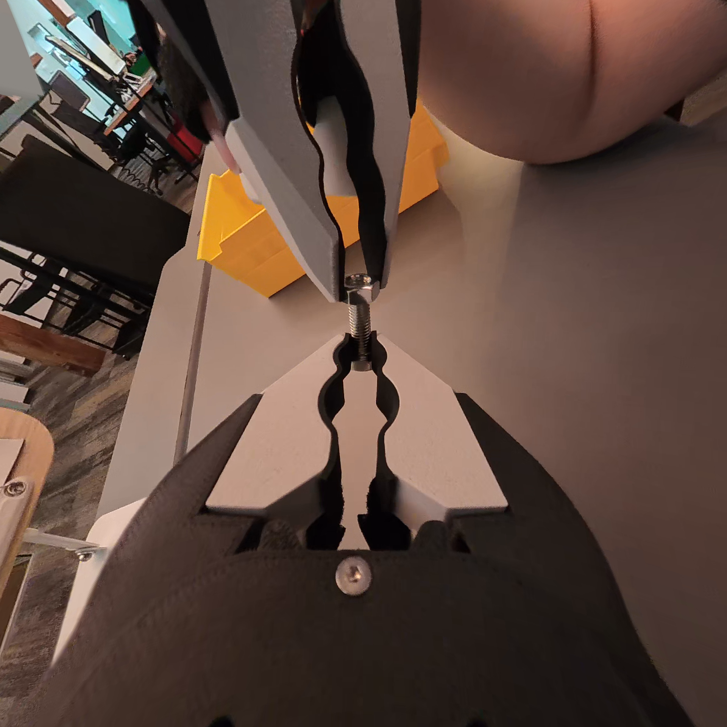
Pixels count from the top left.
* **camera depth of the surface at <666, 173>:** 23.6 centimetres
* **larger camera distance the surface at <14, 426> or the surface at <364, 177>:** The surface at <14, 426>
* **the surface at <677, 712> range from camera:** 4.0 centimetres
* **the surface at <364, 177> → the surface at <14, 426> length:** 37.5 centimetres
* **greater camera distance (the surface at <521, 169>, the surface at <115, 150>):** The surface at <115, 150>
